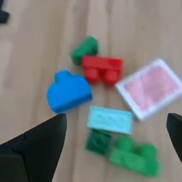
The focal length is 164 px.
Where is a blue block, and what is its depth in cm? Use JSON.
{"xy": [68, 93], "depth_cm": 24.0}
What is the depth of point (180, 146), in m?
0.090
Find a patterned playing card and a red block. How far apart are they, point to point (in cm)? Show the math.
Patterned playing card: at (151, 88), depth ≈ 25.3 cm
Red block: at (101, 68), depth ≈ 25.4 cm
Difference in the image plane ≈ 8.4 cm
Depth difference = 25.4 - 25.3 = 0.1 cm
Straight-line distance = √(difference in the image plane² + depth difference²) = √(8.4² + 0.1²) = 8.4 cm
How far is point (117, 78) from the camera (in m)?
0.257
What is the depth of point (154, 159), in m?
0.213
